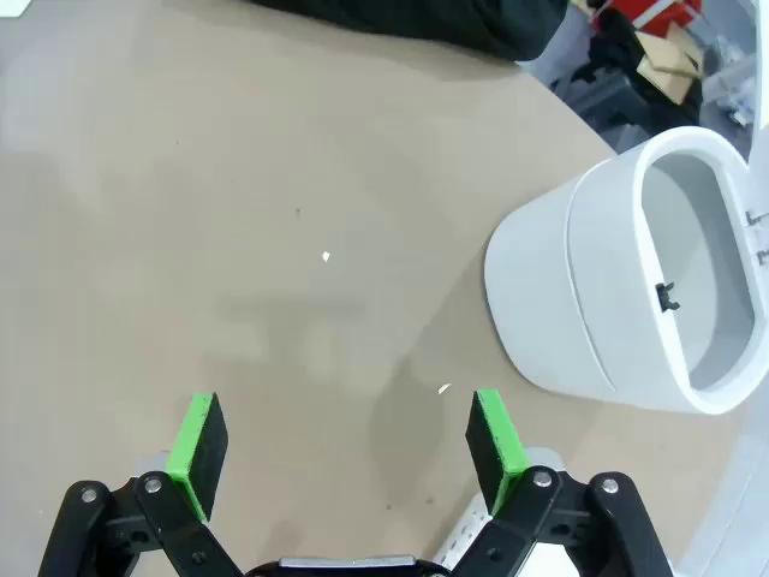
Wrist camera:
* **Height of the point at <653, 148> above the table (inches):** 5.3
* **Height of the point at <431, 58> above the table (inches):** 0.0
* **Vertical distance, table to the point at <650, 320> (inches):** 5.2
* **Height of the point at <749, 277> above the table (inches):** 4.8
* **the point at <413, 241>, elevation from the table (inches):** 0.0
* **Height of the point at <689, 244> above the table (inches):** 3.2
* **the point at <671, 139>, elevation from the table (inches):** 5.3
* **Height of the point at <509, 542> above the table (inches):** 7.0
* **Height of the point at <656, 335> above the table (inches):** 5.2
